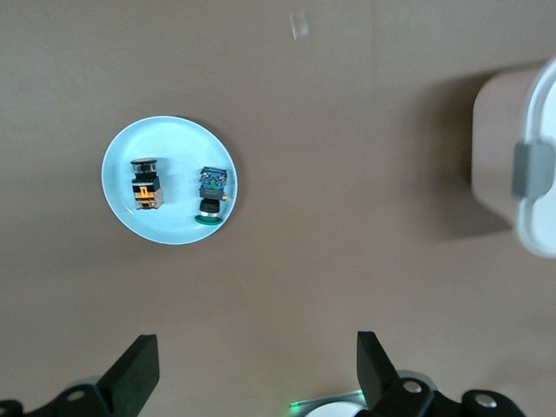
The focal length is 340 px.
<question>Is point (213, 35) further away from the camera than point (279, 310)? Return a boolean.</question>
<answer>False</answer>
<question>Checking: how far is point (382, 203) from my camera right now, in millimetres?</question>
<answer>Around 523 mm.</answer>
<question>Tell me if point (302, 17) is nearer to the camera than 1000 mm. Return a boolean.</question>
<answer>True</answer>
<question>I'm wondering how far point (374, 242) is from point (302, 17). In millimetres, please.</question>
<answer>Around 343 mm.</answer>
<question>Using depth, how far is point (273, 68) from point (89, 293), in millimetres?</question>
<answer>Around 447 mm.</answer>
